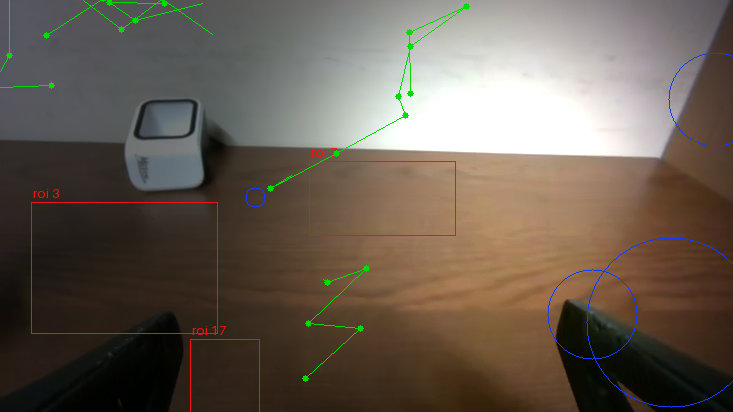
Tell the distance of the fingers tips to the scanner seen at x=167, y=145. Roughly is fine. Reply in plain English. I'd put it at 17in.
